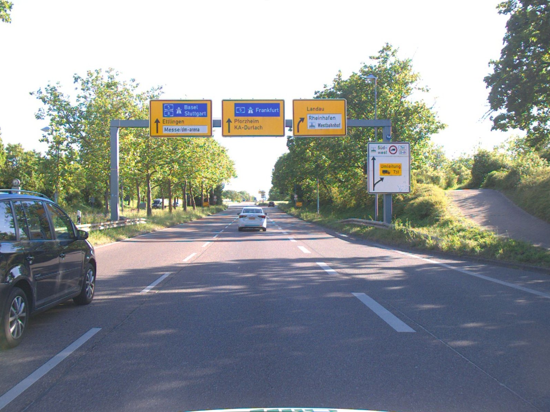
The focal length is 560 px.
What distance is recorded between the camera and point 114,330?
6.89 m

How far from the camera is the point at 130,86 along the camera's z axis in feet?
121

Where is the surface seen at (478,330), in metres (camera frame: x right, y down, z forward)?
(2.64, 1.54, 7.25)

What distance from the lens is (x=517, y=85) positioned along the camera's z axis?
57.9 ft

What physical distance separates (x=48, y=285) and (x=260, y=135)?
24.4 metres

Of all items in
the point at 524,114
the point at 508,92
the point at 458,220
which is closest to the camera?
the point at 508,92

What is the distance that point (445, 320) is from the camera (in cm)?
800

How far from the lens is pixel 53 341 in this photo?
626 cm

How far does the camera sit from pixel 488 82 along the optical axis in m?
17.4

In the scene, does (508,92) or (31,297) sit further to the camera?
(508,92)

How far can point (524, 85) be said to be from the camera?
18.1 m

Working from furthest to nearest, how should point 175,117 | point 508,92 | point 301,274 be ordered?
point 175,117 > point 508,92 > point 301,274

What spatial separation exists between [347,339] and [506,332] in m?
2.14

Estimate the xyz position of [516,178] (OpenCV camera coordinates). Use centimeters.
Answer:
(1328, -144, 3082)

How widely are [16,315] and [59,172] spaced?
24820mm

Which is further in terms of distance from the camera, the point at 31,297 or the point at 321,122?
the point at 321,122

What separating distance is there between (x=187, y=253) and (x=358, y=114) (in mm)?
21985

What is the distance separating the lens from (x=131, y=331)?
6860 mm

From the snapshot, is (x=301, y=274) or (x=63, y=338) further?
(x=301, y=274)

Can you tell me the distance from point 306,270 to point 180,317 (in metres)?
6.65

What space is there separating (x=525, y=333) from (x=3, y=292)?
6.16 meters

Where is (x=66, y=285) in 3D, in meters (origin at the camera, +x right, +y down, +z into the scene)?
(-2.80, 1.03, 7.43)

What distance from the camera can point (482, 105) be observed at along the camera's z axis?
67.3ft
